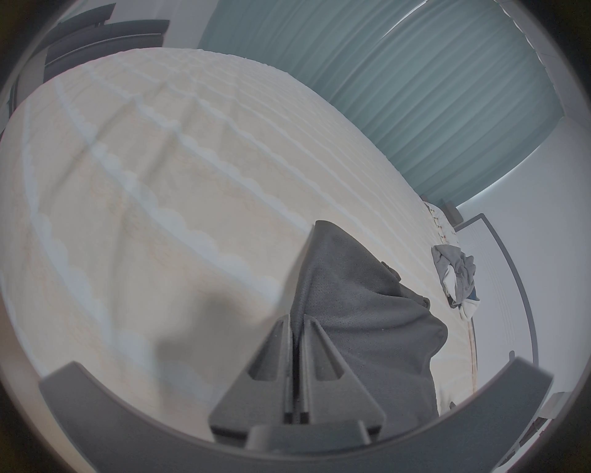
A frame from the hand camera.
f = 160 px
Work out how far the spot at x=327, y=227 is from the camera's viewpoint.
15.7 cm
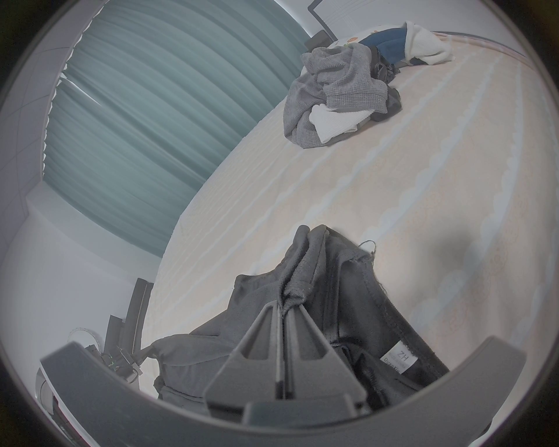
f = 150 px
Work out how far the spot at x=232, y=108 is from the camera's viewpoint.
106.2 cm
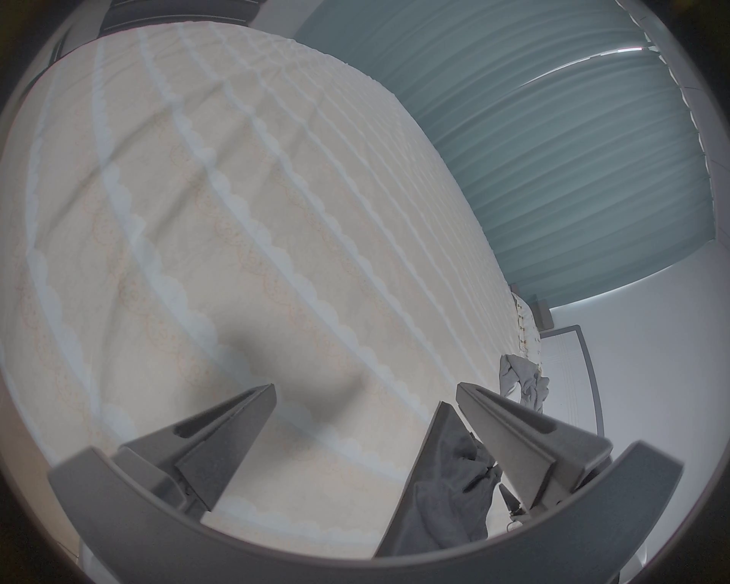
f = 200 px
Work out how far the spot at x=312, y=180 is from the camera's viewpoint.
19.5 cm
